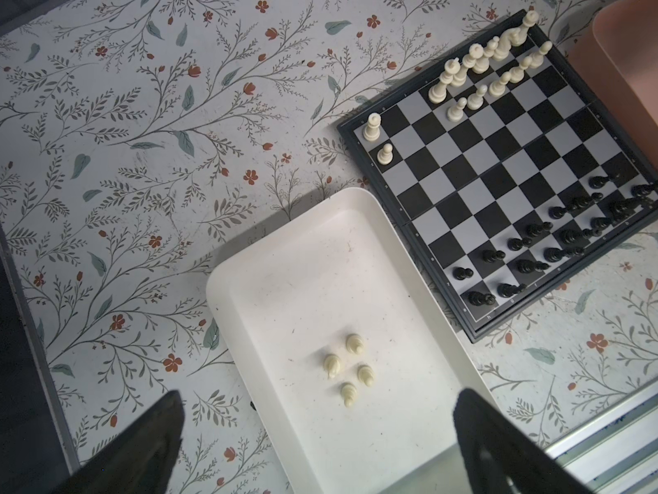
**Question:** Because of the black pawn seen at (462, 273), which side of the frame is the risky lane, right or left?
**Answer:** Right.

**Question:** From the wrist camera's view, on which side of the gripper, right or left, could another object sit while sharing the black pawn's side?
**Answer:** Right.

